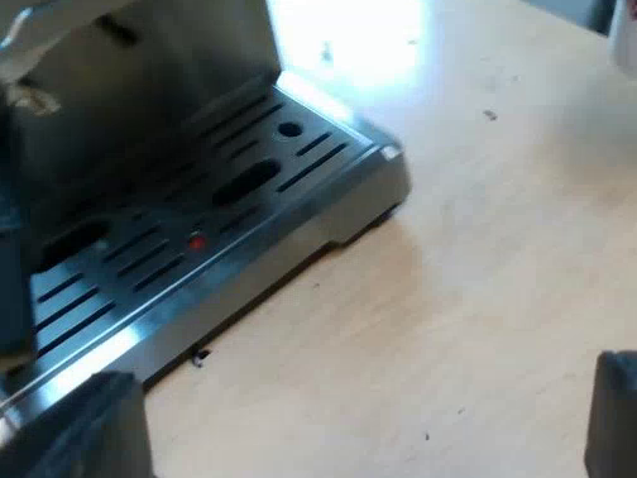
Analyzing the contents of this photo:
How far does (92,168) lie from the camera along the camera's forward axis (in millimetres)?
496

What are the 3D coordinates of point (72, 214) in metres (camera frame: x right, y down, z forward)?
(-0.152, -0.015, 0.481)

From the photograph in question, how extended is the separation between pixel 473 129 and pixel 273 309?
235mm

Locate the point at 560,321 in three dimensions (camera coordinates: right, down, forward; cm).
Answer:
(15.4, 5.3, 48.5)

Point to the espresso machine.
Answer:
(120, 76)

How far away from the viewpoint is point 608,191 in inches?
22.17

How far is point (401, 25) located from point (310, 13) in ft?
0.289

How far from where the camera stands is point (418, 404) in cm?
44.7

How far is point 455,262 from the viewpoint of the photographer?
0.521 meters

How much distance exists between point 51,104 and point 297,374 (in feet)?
0.674

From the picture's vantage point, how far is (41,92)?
0.382 metres

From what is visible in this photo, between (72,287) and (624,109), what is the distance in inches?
17.83

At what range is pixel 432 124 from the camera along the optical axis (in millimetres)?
619

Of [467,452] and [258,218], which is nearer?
[467,452]

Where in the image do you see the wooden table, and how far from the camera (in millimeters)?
(485, 266), 518 millimeters

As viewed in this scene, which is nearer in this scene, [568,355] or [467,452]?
[467,452]

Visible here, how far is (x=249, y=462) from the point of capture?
426mm

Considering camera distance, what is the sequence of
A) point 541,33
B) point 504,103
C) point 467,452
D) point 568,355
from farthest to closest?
1. point 541,33
2. point 504,103
3. point 568,355
4. point 467,452

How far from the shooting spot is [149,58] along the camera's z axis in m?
0.483
